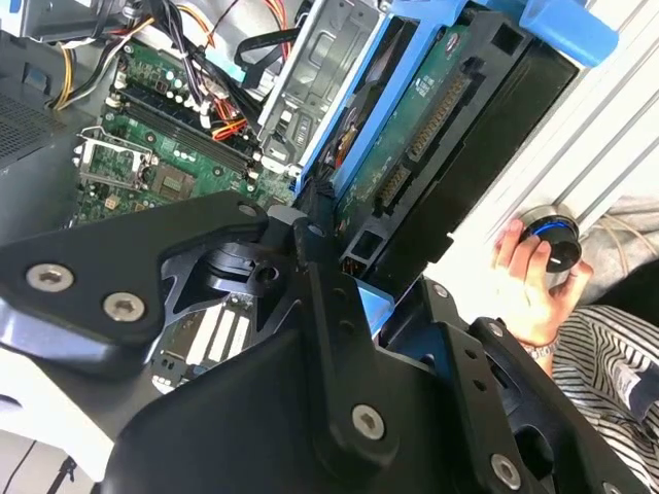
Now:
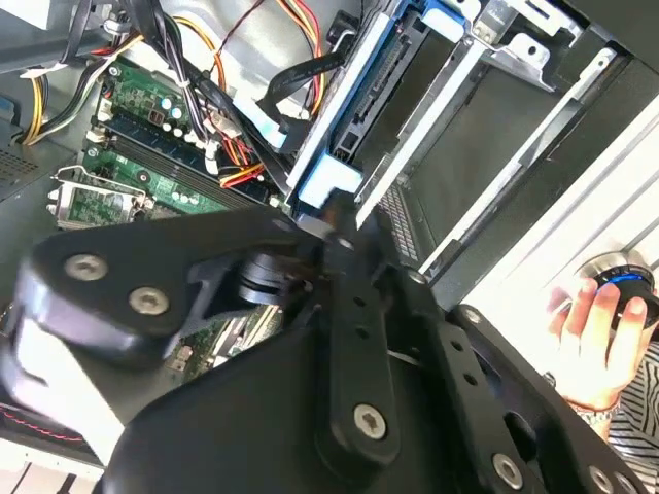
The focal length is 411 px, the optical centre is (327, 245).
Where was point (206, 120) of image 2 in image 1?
[201, 85]
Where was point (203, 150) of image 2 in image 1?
[198, 113]
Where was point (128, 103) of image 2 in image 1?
[139, 75]
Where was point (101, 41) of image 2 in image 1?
[118, 24]
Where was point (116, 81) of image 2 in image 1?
[130, 58]
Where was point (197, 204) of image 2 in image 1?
[194, 161]
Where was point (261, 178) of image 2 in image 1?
[246, 137]
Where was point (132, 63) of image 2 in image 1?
[142, 43]
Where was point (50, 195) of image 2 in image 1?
[76, 149]
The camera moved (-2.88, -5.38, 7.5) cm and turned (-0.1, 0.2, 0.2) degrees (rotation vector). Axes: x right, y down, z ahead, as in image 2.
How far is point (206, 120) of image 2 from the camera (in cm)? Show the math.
In image 1: (201, 85)
Lens distortion: small
With the camera's turn undone = (201, 85) rotated by (0.1, -0.2, -0.2) degrees = (199, 84)
Shift in y = 84 - 120 = -36 px
Pixels from centre = 84 - 245 = -161 px
Depth = (focal length * move down - pixels from centre * move ahead) / shift = (411 * (-5.38) - (-161) * 7.5) / (-36) = (-2211.18 - (-1207.5)) / (-36) = -1003.68 / (-36) = 27.9 cm
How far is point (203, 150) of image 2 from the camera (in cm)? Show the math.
In image 1: (198, 113)
Lens distortion: small
With the camera's turn undone = (198, 113) rotated by (0.1, -0.2, -0.2) degrees = (196, 113)
Shift in y = 113 - 150 = -37 px
Pixels from centre = 113 - 245 = -132 px
Depth = (focal length * move down - pixels from centre * move ahead) / shift = (411 * (-5.38) - (-132) * 7.5) / (-37) = (-2211.18 - (-990)) / (-37) = -1221.18 / (-37) = 33.0 cm
